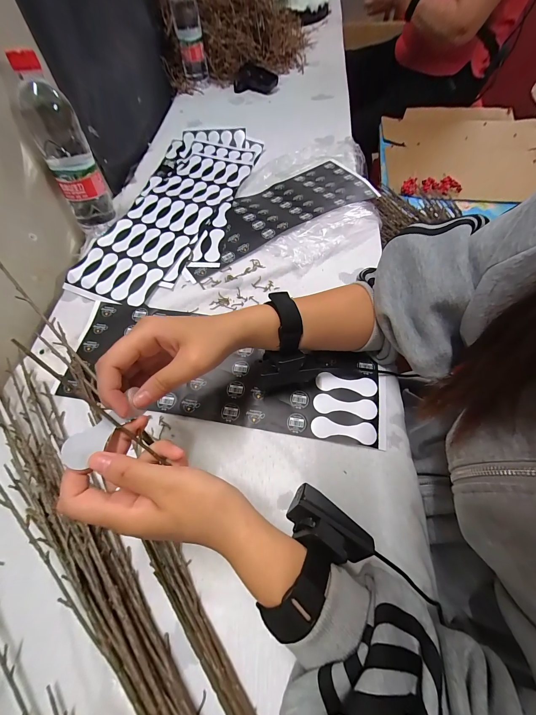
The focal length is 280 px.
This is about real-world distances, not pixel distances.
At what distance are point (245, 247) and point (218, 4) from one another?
0.783 metres

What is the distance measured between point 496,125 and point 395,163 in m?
0.399

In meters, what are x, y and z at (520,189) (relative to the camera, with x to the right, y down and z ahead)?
(0.838, -0.560, 0.944)

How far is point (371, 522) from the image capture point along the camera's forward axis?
0.940 ft

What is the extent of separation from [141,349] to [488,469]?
27.1 centimetres

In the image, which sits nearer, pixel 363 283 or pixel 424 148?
pixel 363 283

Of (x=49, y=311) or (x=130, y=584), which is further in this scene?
(x=49, y=311)

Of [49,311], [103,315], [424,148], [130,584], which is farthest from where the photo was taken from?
[424,148]

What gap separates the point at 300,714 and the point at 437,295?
12.45 inches

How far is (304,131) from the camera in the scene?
34.56 inches

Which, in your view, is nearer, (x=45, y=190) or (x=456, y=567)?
(x=456, y=567)

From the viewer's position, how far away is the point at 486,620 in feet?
0.938

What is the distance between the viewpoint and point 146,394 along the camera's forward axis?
232mm

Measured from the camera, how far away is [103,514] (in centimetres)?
18.8

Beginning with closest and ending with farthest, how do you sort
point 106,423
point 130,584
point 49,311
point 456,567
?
point 106,423 → point 130,584 → point 456,567 → point 49,311

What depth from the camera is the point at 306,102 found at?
779mm

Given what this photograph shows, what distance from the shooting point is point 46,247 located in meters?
0.436

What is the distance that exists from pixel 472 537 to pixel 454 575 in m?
0.129

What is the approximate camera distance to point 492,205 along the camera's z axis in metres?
0.829

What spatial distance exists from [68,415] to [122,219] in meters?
0.344

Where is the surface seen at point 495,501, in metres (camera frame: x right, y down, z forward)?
(0.154, 0.097, 0.192)

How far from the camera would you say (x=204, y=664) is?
0.233 metres

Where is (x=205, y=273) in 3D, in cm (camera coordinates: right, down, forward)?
(-9.8, -13.1, 44.3)
